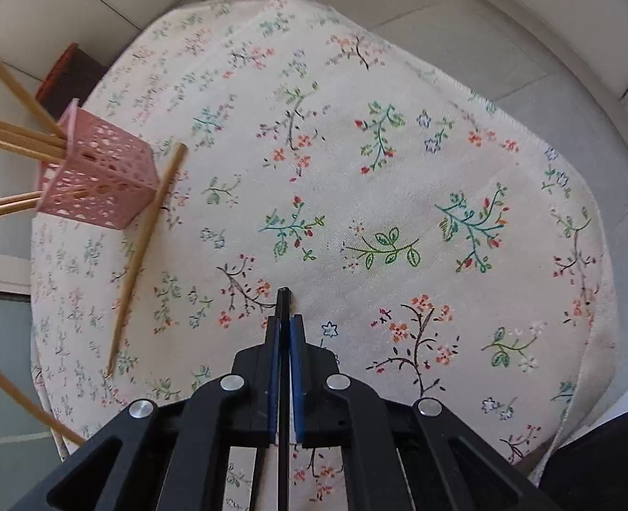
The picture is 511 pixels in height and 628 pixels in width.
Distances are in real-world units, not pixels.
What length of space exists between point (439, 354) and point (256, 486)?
15.8 cm

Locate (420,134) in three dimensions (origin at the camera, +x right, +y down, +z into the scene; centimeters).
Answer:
(6.9, -7.6, 16.6)

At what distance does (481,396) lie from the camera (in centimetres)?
13.2

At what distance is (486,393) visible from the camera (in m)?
0.13

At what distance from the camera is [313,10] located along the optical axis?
0.22m

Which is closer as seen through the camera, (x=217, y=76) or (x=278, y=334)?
(x=278, y=334)

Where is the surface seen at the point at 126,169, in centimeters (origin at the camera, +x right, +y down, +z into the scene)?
(-15.4, -7.3, 19.9)

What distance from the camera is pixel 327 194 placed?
0.18 meters

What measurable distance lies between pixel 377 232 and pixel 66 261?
38.3 centimetres

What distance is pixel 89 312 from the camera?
250 mm

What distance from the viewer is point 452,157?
0.16m

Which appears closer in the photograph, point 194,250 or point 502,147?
point 502,147

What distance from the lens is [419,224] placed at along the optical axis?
16.0 centimetres

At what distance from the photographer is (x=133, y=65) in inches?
11.61

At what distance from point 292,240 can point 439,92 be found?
0.483 ft

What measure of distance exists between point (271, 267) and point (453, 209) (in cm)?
11.8

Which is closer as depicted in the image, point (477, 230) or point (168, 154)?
point (477, 230)
